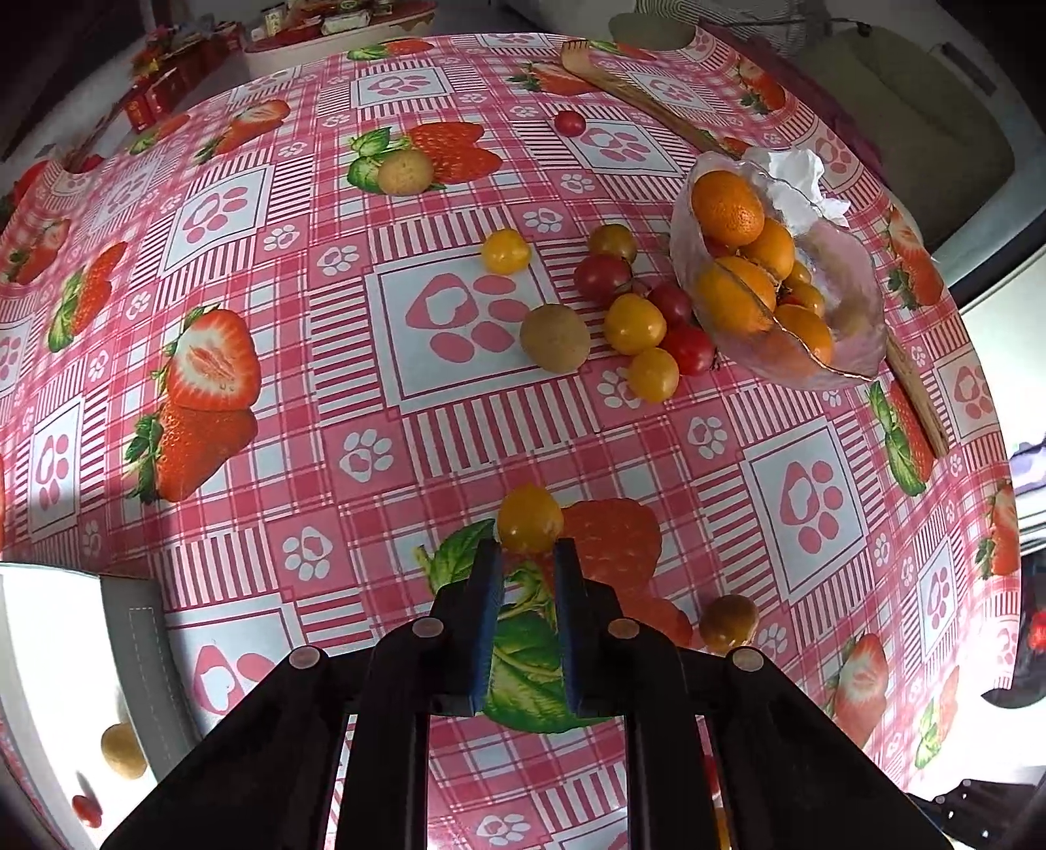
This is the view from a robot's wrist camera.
[request] To grab the worktop at (314,367), should the gripper move toward the right or left side of the image?
[reply] left
[request] If this shot were printed on clear film and looked at from the back, would the yellow cherry tomato at (529,518) appear on the right or left of the dull yellow-brown fruit at (728,620)?
[reply] right
[request] After exchanging the two side halves of this picture, would the left half contain the worktop at (314,367)?
[reply] no
[request] If a pointer landed on the dull yellow-brown fruit at (728,620) when it was meant for the yellow cherry tomato at (529,518), which direction would correct it, right or left?
[reply] left
